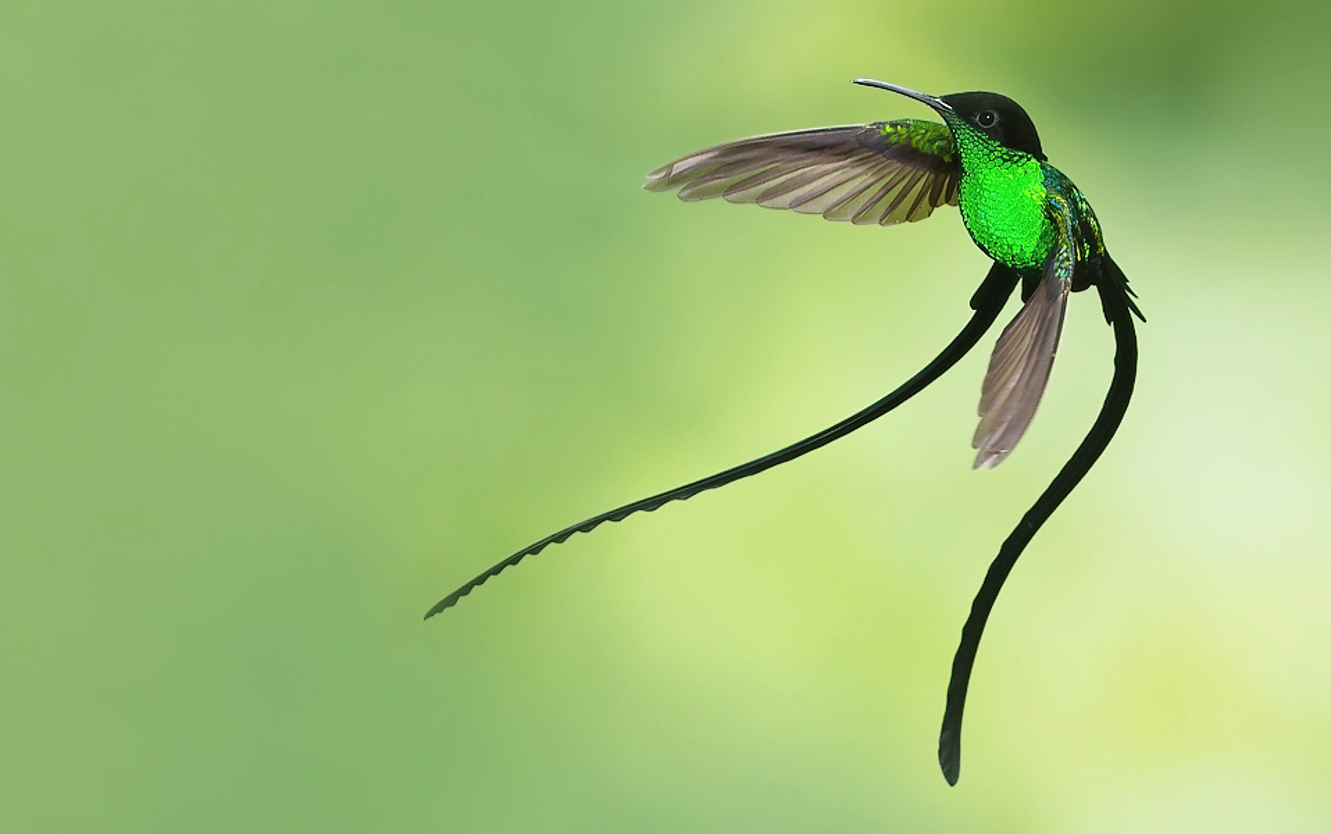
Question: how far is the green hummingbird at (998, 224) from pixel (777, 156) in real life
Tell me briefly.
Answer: Roughly 53 millimetres.

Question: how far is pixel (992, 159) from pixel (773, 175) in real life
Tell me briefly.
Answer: Roughly 51 millimetres.

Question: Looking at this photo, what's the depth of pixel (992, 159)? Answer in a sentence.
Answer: It's roughly 390 millimetres from the lens.

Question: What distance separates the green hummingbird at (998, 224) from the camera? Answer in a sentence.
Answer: I'd estimate 385 millimetres.

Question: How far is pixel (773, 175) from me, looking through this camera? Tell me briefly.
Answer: Around 421 millimetres.

